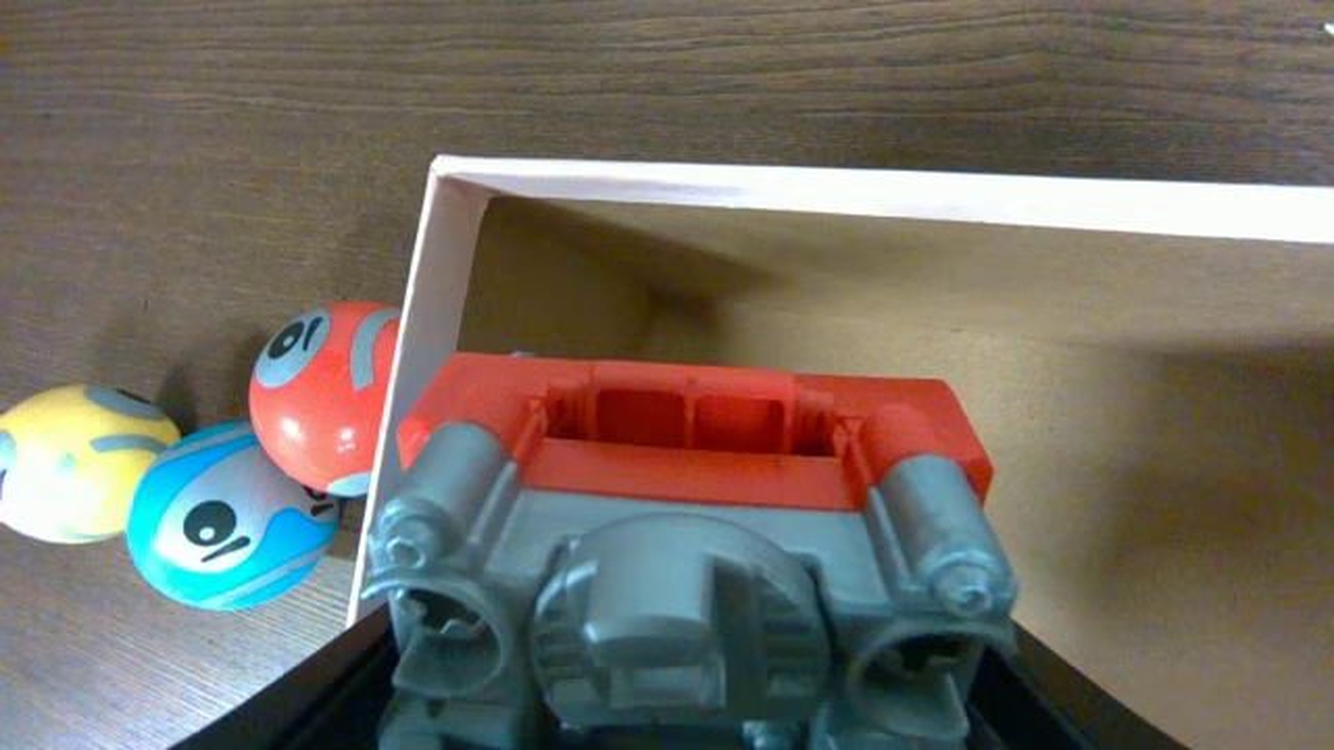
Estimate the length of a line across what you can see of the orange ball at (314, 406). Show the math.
Physical size ≈ 5.3 cm
Edge pixels: (300, 481), (334, 303)
Apparent size = √((334 − 300)² + (481 − 303)²) = 181 px
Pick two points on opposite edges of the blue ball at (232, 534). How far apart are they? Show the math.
Physical size ≈ 5.6 cm
Edge pixels: (154, 462), (289, 586)
Apparent size = √((289 − 154)² + (586 − 462)²) = 183 px
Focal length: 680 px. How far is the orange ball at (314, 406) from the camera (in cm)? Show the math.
Depth = focal length × physical size / apparent size = 680 × 5.3 / 181 = 19.9 cm
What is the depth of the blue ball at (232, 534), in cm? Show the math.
Depth = focal length × physical size / apparent size = 680 × 5.6 / 183 = 20.8 cm
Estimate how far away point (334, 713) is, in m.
0.06
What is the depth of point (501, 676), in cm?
6.8
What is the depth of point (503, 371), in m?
0.09
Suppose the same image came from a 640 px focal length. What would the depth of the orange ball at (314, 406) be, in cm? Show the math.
Depth = focal length × physical size / apparent size = 640 × 5.3 / 181 = 18.7 cm
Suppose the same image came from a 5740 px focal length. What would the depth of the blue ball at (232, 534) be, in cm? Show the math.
Depth = focal length × physical size / apparent size = 5740 × 5.6 / 183 = 175.7 cm
